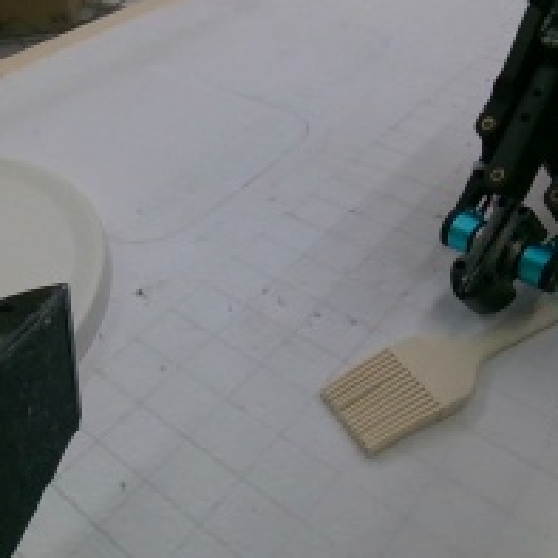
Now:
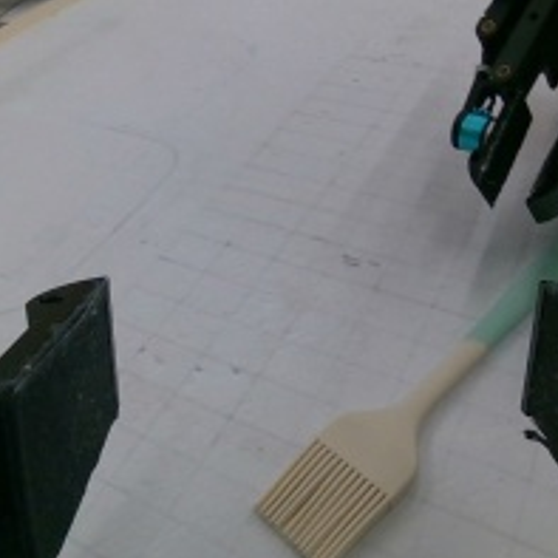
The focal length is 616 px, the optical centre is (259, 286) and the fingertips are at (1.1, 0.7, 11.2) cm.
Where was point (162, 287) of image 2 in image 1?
[288, 240]
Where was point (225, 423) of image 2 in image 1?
[340, 365]
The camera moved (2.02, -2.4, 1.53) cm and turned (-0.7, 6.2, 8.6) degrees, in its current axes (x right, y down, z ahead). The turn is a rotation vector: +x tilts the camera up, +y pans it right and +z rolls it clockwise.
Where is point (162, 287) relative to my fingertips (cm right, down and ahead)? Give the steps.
Match in image 1: (288, 240)
Lens distortion: small
With the camera's turn undone = (288, 240) rotated by (0.7, -6.2, -8.6) degrees = (214, 234)
Disparity in y = 234 − 287 = -53 px
Pixels from centre = 234 − 286 = -52 px
Depth = (focal length × move down − pixels from centre × move ahead) / disparity = (616 × (-2.4) − (-52) × 1.53) / (-53) = (-1478.4 − (-79.56)) / (-53) = -1398.84 / (-53) = 26.4 cm
Right of the camera = (x − centre x) × depth / focal length = (162 − 259) × 26.4 / 616 = -4.2 cm
Down from the camera = (y − centre y) × depth / focal length = (287 − 286) × 26.4 / 616 = 0.0 cm
From the fingertips = (right, down, depth) − fingertips = (-4.2, 0.0, 26.4) − (1.1, 0.7, 11.2) = (-5.3, -0.7, 15.2) cm
Between the fingers? no
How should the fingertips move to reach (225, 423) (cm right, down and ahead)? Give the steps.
Match in image 1: (340, 365)
Lens distortion: small
With the camera's turn undone = (340, 365) rotated by (0.7, -6.2, -8.6) degrees = (283, 349)
Disparity in y = 349 − 423 = -74 px
Pixels from centre = 349 − 286 = 63 px
Depth = (focal length × move down − pixels from centre × move ahead) / disparity = (616 × (-2.4) − 63 × 1.53) / (-74) = (-1478.4 − 96.39) / (-74) = -1574.79 / (-74) = 21.3 cm
Right of the camera = (x − centre x) × depth / focal length = (225 − 259) × 21.3 / 616 = -1.2 cm
Down from the camera = (y − centre y) × depth / focal length = (423 − 286) × 21.3 / 616 = 4.7 cm
From the fingertips = (right, down, depth) − fingertips = (-1.2, 4.7, 21.3) − (1.1, 0.7, 11.2) = (-2.3, 4.0, 10.1) cm
Between the fingers? no
